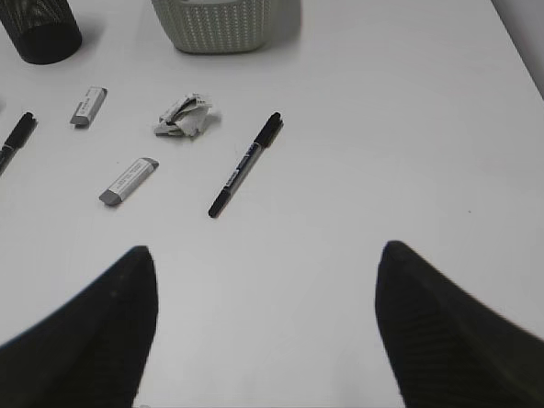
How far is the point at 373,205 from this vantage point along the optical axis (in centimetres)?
40.6

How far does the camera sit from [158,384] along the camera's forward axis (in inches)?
12.89

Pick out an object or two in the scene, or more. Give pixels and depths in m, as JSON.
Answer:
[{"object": "basket", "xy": [211, 13], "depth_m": 0.486}, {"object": "pen holder", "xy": [35, 19], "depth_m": 0.504}, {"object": "waste paper", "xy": [184, 117], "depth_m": 0.447}]

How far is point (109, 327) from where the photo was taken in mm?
91

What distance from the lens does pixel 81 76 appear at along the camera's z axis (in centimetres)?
52.8

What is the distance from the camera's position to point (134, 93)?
1.665 feet

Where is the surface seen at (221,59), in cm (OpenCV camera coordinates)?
(-6.0, -17.4, 53.7)

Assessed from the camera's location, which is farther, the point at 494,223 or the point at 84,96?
the point at 84,96

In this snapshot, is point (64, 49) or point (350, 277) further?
point (64, 49)

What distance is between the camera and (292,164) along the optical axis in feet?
1.434

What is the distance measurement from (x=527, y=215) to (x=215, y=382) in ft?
0.965

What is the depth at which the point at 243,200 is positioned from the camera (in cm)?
41.5

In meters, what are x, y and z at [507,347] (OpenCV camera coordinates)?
(0.038, 0.023, 0.074)

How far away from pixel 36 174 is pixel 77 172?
0.132ft

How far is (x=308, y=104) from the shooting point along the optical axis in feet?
1.593

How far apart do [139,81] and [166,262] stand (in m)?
0.245

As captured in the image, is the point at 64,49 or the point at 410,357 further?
the point at 64,49

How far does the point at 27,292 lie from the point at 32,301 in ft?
0.035
